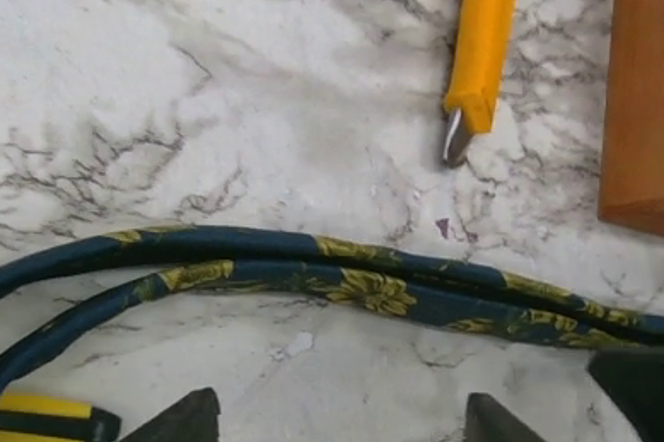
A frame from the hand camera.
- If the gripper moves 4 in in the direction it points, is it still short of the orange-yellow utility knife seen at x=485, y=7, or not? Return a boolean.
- True
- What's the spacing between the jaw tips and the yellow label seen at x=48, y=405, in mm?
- 113 mm
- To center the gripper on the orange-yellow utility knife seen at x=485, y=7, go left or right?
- Right
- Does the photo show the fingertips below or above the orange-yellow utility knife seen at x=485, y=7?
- Below
